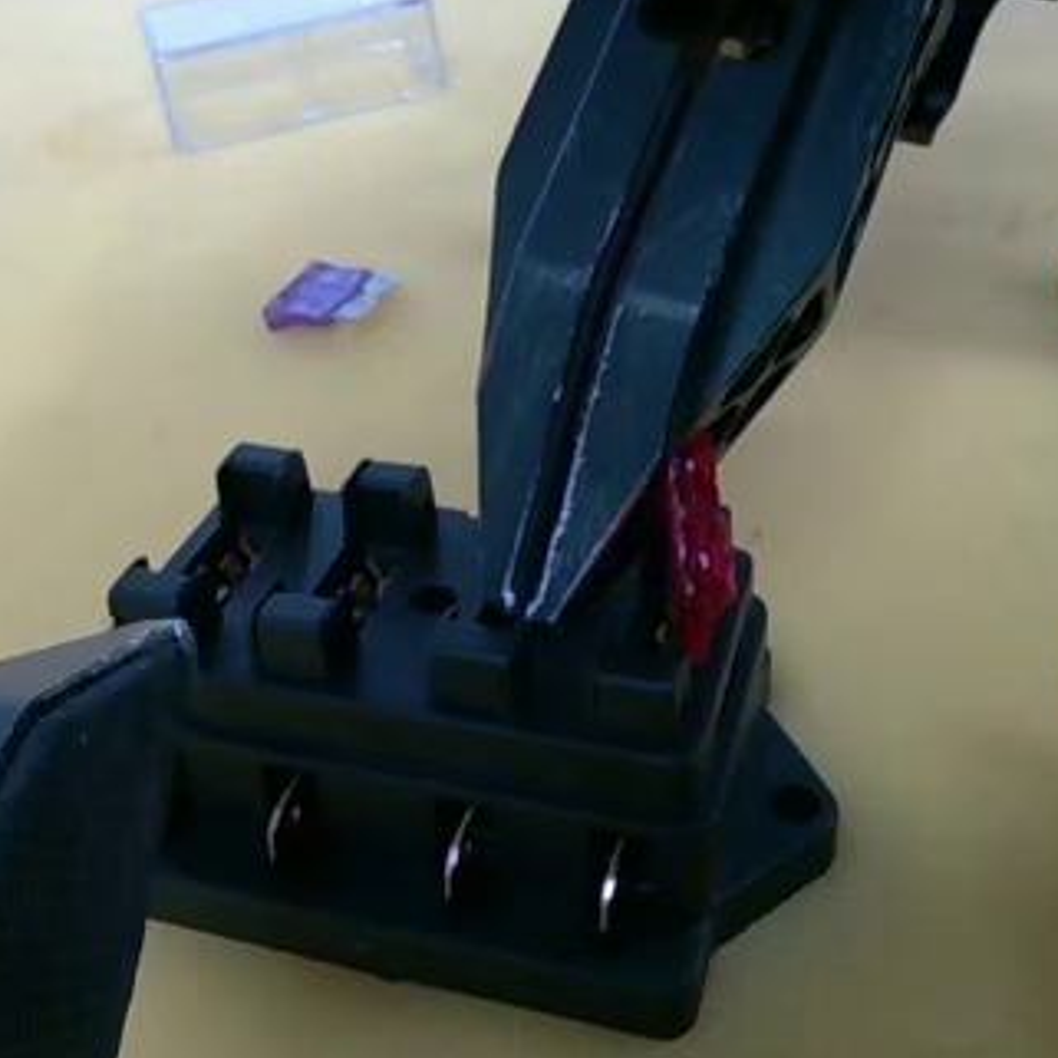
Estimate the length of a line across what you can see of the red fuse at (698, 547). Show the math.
Physical size ≈ 2.1 cm
Edges: (693, 437), (705, 661)
Apparent size = √((705 - 693)² + (661 - 437)²) = 224 px
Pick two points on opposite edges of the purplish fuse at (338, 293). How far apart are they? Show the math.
Physical size ≈ 2.2 cm
Edges: (276, 298), (395, 289)
Apparent size = √((395 - 276)² + (298 - 289)²) = 119 px
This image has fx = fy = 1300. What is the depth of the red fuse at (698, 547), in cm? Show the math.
Distance = focal length × physical size / apparent size = 1300 × 2.1 / 224 = 12.2 cm
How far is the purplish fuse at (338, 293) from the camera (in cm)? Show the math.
Distance = focal length × physical size / apparent size = 1300 × 2.2 / 119 = 24.0 cm
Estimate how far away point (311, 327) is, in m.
0.234
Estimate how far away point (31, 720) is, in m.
0.075
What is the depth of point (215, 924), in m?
0.136
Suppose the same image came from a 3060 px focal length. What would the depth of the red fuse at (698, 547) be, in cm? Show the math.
Distance = focal length × physical size / apparent size = 3060 × 2.1 / 224 = 28.7 cm
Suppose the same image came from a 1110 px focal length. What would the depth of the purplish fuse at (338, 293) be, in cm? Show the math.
Distance = focal length × physical size / apparent size = 1110 × 2.2 / 119 = 20.5 cm
